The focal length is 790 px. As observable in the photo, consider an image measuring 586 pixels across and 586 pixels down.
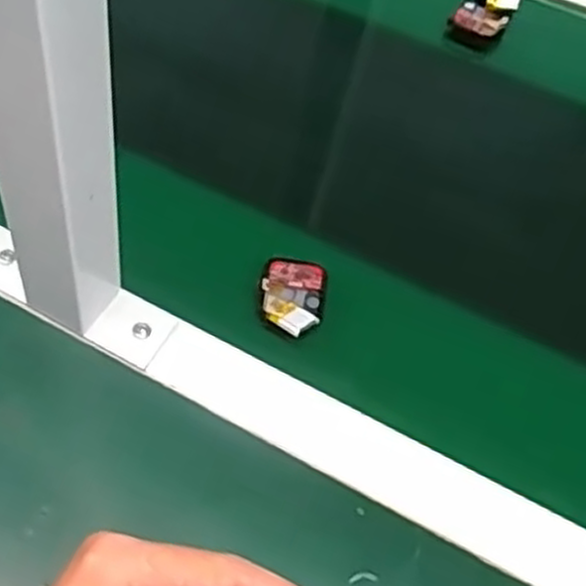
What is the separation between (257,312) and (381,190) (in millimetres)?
518

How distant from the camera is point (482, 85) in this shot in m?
0.905

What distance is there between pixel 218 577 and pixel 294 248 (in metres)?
0.237

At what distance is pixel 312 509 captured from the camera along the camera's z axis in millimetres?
393

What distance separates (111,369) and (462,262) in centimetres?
64.0

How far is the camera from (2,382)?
40.5cm

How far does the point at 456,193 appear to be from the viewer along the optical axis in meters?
0.952

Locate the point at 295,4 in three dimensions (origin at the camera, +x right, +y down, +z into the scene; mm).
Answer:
(-1, -260, 745)

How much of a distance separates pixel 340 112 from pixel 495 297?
12.88 inches

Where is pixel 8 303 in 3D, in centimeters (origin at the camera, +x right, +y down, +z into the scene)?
(-16.0, 0.6, 42.3)

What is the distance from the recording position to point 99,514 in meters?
0.374

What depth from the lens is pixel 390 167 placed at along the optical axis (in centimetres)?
93.4

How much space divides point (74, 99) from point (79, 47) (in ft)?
0.071

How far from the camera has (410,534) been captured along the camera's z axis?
1.297 ft

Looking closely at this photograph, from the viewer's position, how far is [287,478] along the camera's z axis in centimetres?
40.0

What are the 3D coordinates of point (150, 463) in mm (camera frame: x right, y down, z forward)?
(-73, 88, 393)

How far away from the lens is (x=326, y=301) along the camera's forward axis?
46.5 centimetres
